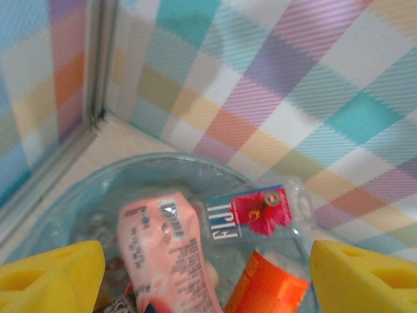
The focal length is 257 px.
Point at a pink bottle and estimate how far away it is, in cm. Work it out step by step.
Position in the image: (163, 254)
Edge pixels: (127, 270), (202, 250)
Apparent size = √((202 − 127)² + (270 − 250)²) = 78 px
Physical size ≈ 6.4 cm
Depth = focal length × physical size ÷ apparent size = 257 × 6.4 ÷ 78 = 21.1 cm
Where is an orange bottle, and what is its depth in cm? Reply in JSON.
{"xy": [271, 290], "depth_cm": 22.3}
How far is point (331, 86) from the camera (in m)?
0.42
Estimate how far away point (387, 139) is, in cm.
45.8
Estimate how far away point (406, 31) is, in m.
0.34
